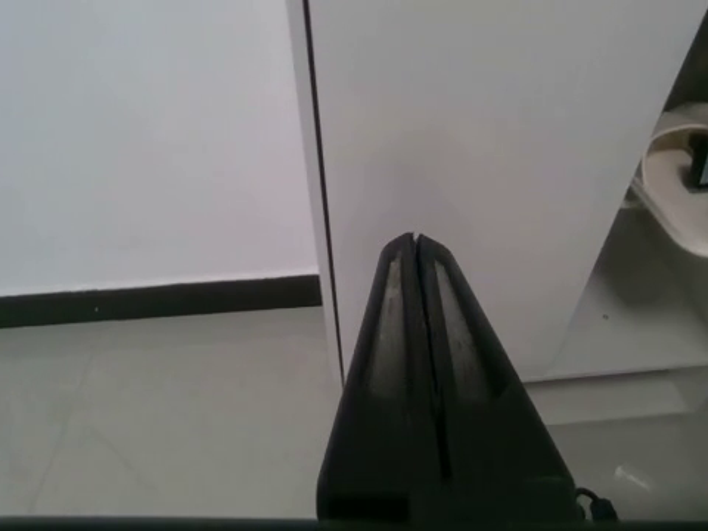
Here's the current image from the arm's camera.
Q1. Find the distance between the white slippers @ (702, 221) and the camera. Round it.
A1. 29 centimetres.

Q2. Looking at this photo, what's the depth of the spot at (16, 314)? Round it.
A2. 58 centimetres.

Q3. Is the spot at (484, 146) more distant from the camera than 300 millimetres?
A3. No.

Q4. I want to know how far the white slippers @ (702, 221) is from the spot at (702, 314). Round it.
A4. 21 centimetres.

